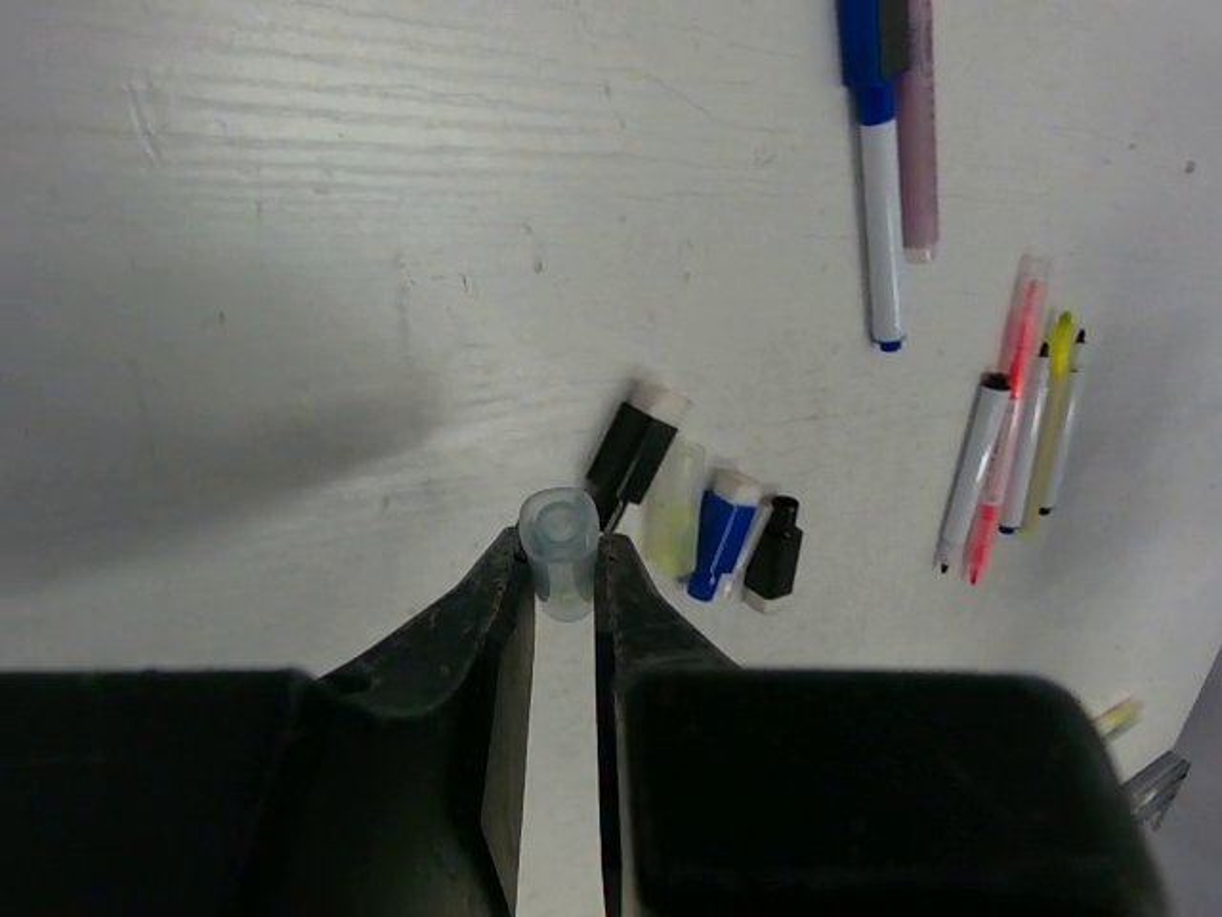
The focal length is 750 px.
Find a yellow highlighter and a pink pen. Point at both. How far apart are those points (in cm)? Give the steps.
Yellow highlighter: at (1062, 333), depth: about 29.6 cm
Pink pen: at (1024, 316), depth: about 28.0 cm
Difference across the image: about 2.5 cm
Depth difference = 29.6 - 28.0 = 1.6 cm
Straight-line distance = sqrt(difference across the image^2 + depth difference^2) = sqrt(2.5^2 + 1.6^2) = 3.0 cm
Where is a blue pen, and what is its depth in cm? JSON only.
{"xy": [867, 77], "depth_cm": 19.0}
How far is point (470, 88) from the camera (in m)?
0.147
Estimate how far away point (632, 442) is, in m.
0.191
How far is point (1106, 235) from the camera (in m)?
0.297
